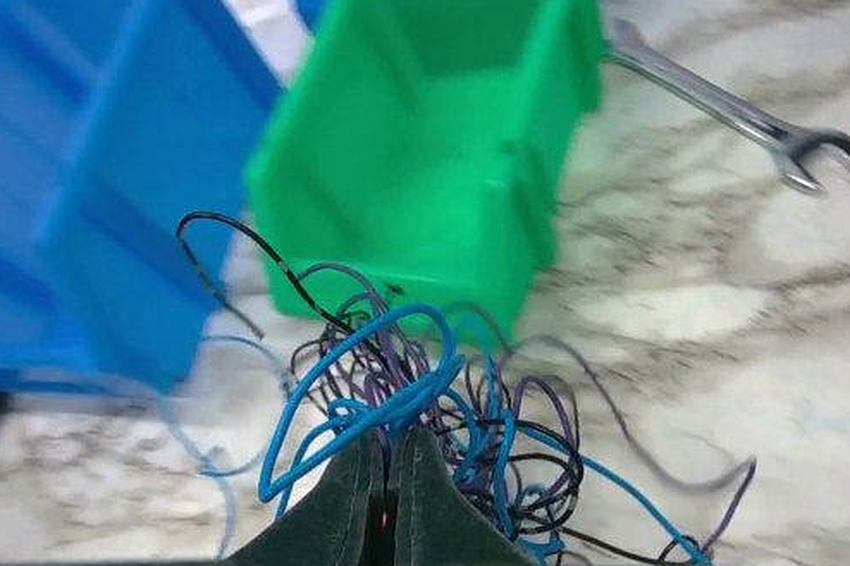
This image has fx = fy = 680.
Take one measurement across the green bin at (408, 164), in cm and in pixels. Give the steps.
Real size: about 12.5 cm
Edge pixels: (304, 66), (569, 142)
Size in the image = sqrt((569 - 304)^2 + (142 - 66)^2) = 276 px
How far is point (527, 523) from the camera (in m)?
0.27
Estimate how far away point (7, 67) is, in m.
0.40
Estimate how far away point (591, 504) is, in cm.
26.0
